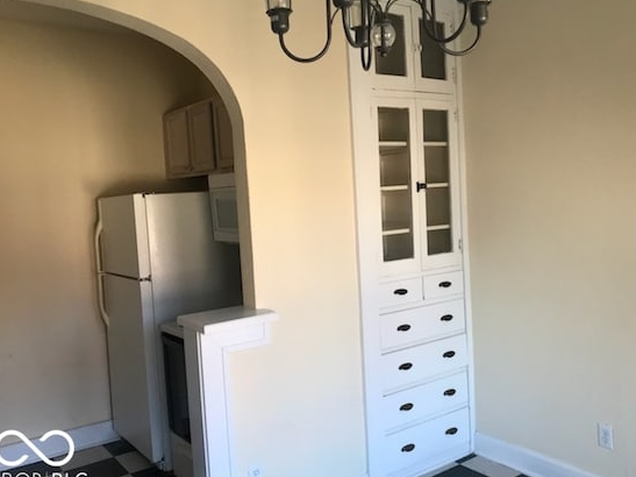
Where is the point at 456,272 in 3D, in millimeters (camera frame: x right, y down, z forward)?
(773, 192, 3313)

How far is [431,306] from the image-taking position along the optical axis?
322cm

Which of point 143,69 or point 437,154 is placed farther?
point 143,69

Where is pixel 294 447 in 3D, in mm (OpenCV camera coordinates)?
(-107, 959, 2737)

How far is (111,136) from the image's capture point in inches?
150

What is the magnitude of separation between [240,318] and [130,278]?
3.70ft

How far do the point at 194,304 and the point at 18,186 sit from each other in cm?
127

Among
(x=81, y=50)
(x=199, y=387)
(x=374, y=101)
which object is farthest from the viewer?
(x=81, y=50)

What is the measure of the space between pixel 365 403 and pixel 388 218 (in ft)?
3.12

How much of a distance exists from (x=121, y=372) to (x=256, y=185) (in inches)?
69.6

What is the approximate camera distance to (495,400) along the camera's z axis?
3315 millimetres

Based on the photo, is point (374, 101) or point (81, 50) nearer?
point (374, 101)

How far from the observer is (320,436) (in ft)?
9.26

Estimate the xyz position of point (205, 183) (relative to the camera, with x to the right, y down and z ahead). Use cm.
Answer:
(-76, -37, 402)

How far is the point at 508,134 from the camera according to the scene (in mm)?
3093

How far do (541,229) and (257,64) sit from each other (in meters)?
1.61

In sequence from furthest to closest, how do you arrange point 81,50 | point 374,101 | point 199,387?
point 81,50 → point 374,101 → point 199,387

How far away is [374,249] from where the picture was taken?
2975 mm

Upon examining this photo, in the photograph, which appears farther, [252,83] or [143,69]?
[143,69]

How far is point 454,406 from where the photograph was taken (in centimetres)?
334

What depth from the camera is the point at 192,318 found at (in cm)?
256

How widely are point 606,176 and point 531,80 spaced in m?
0.62

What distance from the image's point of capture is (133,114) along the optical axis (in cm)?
389
